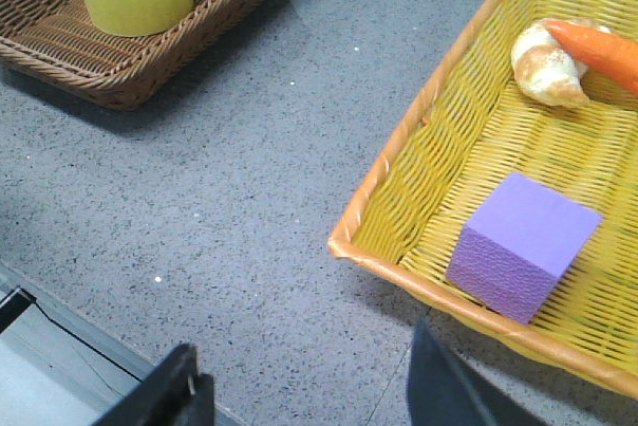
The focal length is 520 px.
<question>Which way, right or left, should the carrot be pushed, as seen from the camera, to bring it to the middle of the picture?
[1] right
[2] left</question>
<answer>2</answer>
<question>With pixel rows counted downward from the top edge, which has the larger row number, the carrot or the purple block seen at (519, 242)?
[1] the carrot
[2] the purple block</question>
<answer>2</answer>
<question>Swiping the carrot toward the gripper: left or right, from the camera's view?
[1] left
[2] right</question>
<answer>1</answer>
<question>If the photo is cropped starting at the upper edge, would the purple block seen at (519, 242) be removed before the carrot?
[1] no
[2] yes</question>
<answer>1</answer>
